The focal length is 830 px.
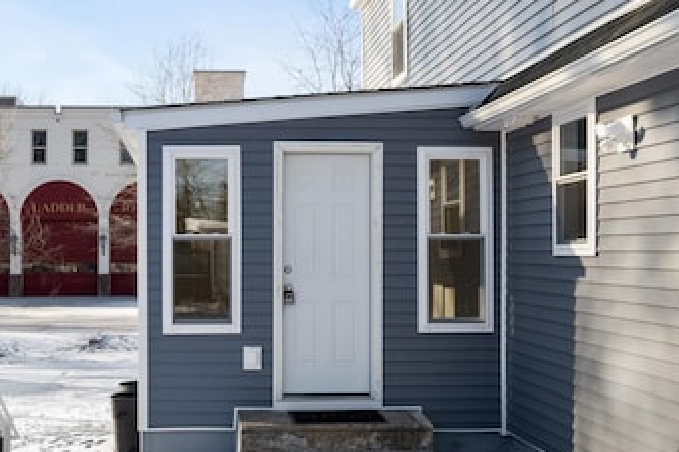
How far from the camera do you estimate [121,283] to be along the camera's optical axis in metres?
29.5

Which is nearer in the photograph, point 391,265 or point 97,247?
point 391,265

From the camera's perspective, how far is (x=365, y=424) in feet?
20.3

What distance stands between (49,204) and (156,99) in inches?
280

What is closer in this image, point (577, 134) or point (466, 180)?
point (577, 134)

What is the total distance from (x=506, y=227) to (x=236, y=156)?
87.8 inches

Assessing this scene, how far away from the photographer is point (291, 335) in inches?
264

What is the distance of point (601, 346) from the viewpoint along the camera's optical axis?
18.0 feet

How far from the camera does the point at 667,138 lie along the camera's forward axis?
191 inches

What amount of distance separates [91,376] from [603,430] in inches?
334

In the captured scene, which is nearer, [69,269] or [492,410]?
[492,410]

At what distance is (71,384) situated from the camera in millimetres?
11130

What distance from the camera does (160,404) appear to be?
645 centimetres

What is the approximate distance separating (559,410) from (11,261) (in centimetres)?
2590

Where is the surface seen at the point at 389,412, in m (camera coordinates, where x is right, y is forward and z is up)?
(0.39, 6.60, -1.47)

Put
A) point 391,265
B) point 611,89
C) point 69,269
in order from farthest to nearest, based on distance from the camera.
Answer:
1. point 69,269
2. point 391,265
3. point 611,89

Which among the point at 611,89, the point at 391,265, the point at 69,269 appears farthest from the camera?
the point at 69,269

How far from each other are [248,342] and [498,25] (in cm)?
370

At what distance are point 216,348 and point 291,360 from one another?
0.62m

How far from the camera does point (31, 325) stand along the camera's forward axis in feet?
61.0

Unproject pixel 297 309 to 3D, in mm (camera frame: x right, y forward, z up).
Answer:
(-344, 6722, -677)

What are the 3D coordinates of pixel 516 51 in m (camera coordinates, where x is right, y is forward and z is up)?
(1.49, 7.56, 1.47)

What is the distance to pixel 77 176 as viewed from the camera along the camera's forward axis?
28.9 meters
